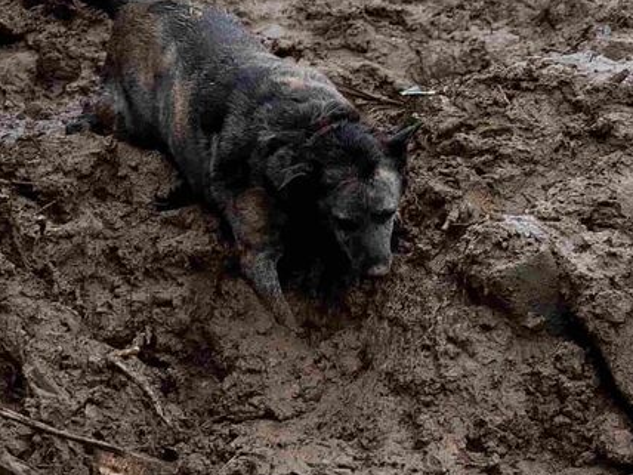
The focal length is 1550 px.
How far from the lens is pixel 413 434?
5961 millimetres

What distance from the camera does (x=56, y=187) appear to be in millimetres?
7016

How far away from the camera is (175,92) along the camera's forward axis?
284 inches

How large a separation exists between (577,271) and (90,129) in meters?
2.66

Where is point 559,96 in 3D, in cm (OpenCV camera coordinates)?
(108, -62, 688)

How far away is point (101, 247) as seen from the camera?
22.2ft

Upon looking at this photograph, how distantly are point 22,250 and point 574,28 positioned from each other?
2842 millimetres

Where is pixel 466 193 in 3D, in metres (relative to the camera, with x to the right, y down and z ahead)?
(0.64, -0.19, 6.60)

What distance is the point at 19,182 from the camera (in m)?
7.01

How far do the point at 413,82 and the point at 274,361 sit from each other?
172cm

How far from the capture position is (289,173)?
21.1 feet

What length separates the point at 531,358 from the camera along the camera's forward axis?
606cm

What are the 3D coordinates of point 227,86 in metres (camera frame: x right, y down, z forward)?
(-0.40, -0.68, 6.99)

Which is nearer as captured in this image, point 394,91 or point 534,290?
point 534,290

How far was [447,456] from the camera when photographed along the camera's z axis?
5.86m

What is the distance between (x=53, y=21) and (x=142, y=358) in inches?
103

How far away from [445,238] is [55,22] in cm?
291

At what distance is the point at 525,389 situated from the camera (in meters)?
6.01

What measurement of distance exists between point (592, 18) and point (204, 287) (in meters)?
2.34

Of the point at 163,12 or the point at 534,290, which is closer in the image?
the point at 534,290
